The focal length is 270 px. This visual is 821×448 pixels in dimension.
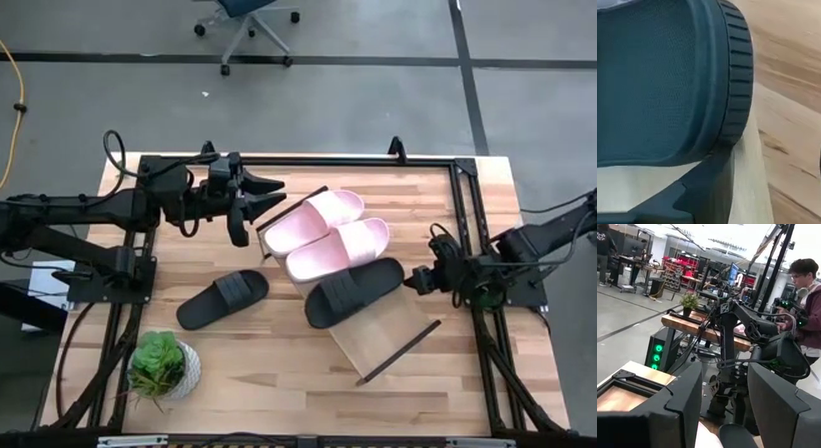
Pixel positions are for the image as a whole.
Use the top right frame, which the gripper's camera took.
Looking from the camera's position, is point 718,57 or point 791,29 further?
point 791,29

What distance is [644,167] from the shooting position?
0.568 feet

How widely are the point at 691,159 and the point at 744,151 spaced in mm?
23

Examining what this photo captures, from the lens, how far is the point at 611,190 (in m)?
0.204

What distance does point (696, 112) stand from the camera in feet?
0.337

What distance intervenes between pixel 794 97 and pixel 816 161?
6.6cm

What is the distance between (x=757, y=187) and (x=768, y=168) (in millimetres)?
174

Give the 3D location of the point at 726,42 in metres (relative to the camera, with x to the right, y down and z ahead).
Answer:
(0.007, -0.025, 0.101)

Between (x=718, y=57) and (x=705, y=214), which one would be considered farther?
(x=718, y=57)

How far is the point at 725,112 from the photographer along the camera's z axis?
0.340 feet

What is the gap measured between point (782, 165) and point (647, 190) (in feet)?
0.500

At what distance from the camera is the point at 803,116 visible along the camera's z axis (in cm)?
25.6

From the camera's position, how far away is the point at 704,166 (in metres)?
0.084

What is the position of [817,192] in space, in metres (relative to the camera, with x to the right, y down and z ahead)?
(0.102, 0.076, 0.246)

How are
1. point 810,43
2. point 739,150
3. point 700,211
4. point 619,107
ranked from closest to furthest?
point 700,211 → point 739,150 → point 619,107 → point 810,43

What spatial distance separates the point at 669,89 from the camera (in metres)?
0.117

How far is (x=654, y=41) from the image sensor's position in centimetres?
12.3
